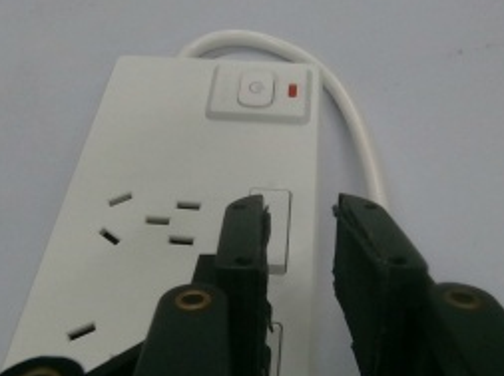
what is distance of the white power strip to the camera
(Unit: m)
0.158m
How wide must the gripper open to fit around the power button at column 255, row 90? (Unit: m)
0.013m
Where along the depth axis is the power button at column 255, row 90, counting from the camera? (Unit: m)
0.165m
